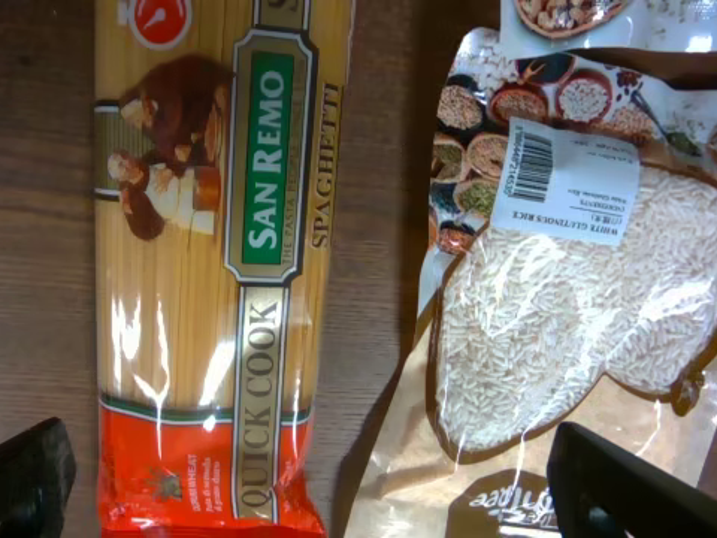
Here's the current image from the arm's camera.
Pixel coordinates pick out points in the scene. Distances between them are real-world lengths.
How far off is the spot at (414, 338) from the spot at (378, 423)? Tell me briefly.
Roughly 1.7 inches in a straight line.
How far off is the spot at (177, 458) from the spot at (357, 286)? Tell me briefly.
Roughly 3.7 inches in a straight line.
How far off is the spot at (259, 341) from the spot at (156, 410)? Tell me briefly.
Roughly 1.8 inches in a straight line.
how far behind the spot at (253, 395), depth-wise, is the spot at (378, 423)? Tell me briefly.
1.7 inches.
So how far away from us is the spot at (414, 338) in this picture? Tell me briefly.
I'd estimate 7.9 inches.
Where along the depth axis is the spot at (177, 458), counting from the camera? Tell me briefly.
Estimated at 6.7 inches.
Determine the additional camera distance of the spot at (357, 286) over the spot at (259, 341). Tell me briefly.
That's about 1.3 inches.
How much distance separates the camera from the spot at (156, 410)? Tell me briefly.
About 6.6 inches.
